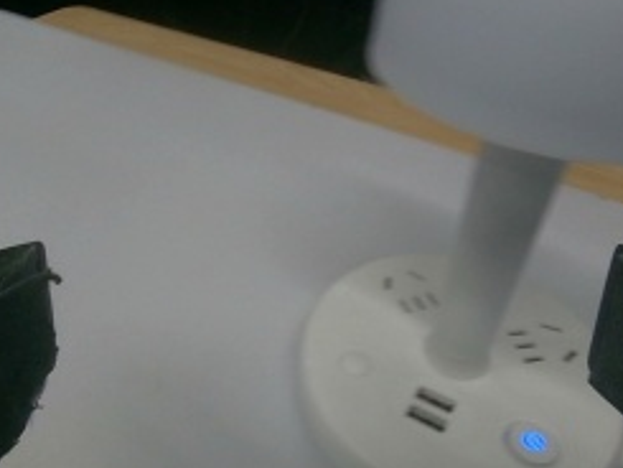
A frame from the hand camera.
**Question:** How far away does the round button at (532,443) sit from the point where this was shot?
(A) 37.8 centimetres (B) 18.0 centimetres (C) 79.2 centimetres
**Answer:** B

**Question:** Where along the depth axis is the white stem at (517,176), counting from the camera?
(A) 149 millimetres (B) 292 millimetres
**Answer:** A

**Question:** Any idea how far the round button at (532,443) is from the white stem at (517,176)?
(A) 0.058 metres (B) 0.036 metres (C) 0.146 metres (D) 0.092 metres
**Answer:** D

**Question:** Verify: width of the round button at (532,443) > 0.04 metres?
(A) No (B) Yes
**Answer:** A

